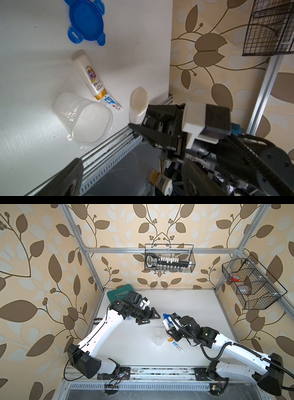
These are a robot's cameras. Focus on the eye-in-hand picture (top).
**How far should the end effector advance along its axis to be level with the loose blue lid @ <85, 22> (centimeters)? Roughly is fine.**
approx. 27 centimeters

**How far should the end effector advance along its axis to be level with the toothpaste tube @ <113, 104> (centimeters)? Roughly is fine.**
approx. 29 centimeters

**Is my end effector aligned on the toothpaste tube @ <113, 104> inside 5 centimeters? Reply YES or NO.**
NO

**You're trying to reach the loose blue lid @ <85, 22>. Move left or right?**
left

